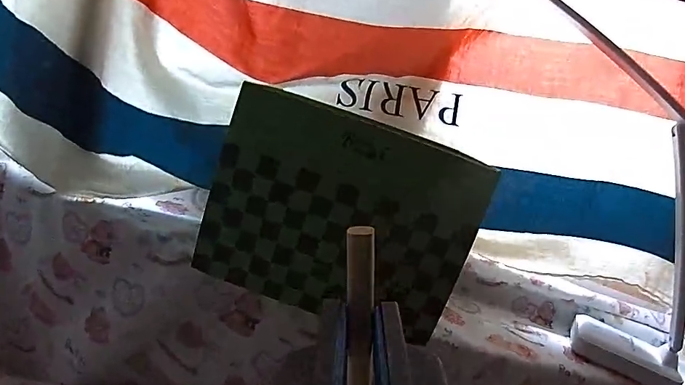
<question>Measuring sideways from the white desk lamp, which edge of the frame, left or right, could a ruler reach in the shortest distance?
Options: right | left</question>
<answer>right</answer>
<question>Want the white desk lamp farther from the image centre? Push it from which side, right or left?
Options: left | right</question>
<answer>left</answer>
